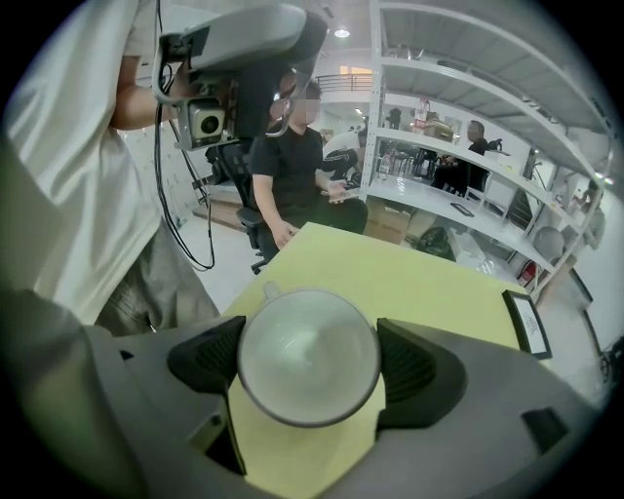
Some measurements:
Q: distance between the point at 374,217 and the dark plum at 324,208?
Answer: I can't tell, because I don't see any dark plum.
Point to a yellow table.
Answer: 419,284
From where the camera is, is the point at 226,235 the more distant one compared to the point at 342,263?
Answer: yes
